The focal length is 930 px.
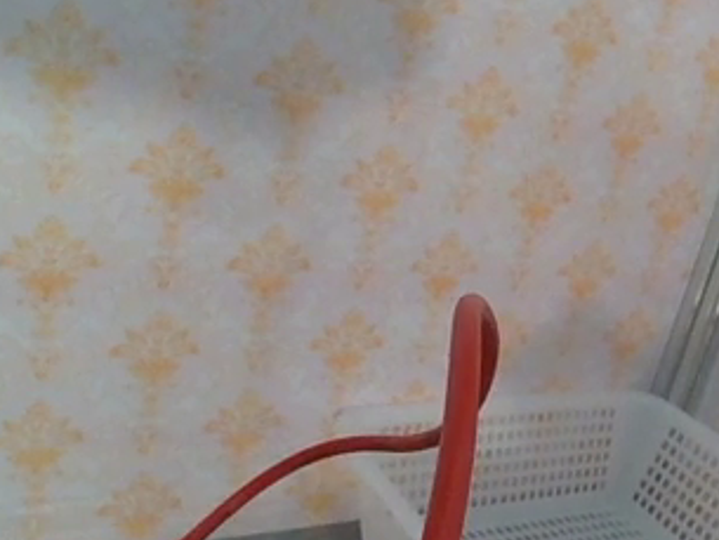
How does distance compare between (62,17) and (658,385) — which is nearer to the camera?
(62,17)

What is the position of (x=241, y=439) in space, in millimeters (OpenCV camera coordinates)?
(-86, 125, 680)

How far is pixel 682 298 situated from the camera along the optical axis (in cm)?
83.5

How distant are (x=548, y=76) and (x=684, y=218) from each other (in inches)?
8.29

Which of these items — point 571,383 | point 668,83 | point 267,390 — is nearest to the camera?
point 267,390

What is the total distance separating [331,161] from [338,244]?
0.06m

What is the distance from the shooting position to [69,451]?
0.62 m

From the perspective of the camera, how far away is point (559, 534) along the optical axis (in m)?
0.78

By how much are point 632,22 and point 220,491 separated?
46.5 cm

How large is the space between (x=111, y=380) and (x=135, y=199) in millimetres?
124

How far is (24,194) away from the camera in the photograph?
0.55 meters

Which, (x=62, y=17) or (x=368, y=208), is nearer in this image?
(x=62, y=17)

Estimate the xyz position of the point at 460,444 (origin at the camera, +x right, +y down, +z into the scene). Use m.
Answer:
(0.010, 0.017, 0.088)

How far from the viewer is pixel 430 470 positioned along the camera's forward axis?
751mm

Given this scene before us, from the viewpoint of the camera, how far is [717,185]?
798mm

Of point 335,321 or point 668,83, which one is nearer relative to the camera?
point 335,321

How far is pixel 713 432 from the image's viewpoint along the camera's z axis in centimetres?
79.3

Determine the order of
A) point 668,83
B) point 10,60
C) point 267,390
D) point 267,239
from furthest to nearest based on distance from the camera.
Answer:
point 668,83, point 267,390, point 267,239, point 10,60

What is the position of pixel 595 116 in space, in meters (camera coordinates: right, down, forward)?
(0.181, -0.117, 0.712)

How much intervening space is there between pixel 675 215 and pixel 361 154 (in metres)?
0.31

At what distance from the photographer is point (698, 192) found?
79.3cm

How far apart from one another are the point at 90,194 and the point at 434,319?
0.919 feet

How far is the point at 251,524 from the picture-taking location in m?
0.71
